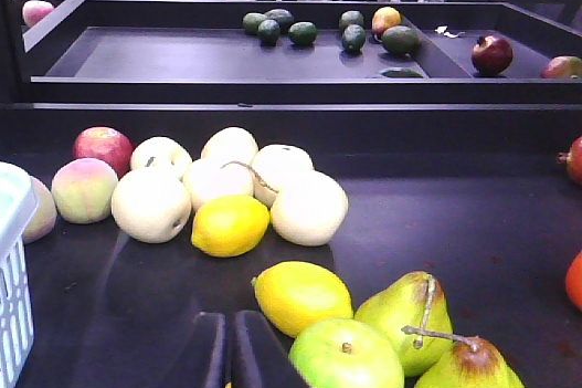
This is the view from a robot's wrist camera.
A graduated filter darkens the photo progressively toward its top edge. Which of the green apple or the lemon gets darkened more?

the lemon

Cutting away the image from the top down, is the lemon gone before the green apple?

yes

